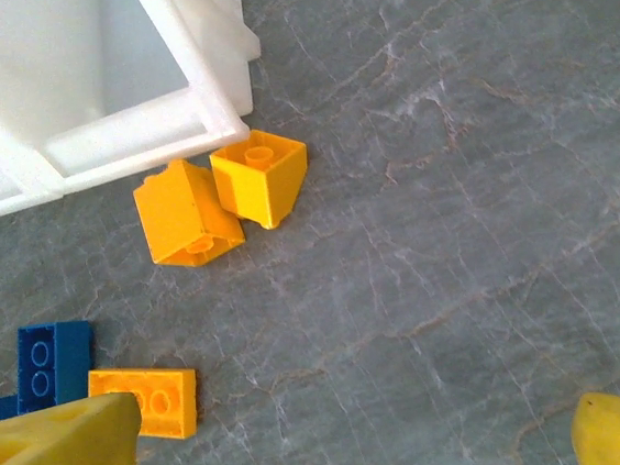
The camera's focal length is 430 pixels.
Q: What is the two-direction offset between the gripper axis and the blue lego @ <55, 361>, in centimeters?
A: left by 16.2 centimeters / down by 8.0 centimeters
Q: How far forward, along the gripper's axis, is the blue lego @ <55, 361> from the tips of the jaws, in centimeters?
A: 11.2 centimeters
